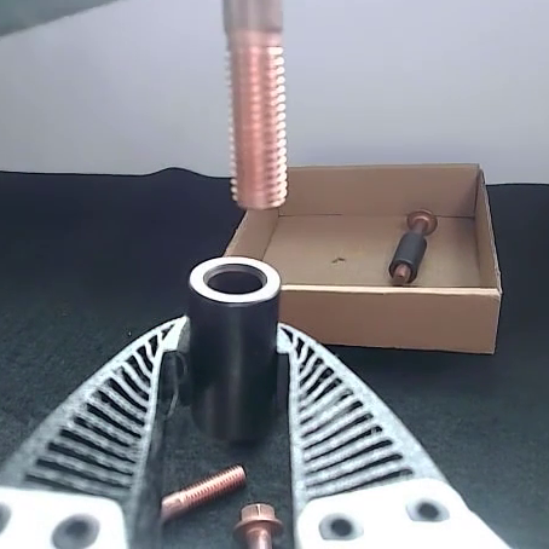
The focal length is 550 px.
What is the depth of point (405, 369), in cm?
30.4
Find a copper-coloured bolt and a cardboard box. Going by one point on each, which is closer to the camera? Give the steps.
Copper-coloured bolt: at (260, 525), depth ≈ 22.9 cm
Cardboard box: at (333, 237), depth ≈ 42.4 cm
Compare the depths: 22.9 < 42.4
Closer to the camera: copper-coloured bolt
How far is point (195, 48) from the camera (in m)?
0.48
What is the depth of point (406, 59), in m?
0.42
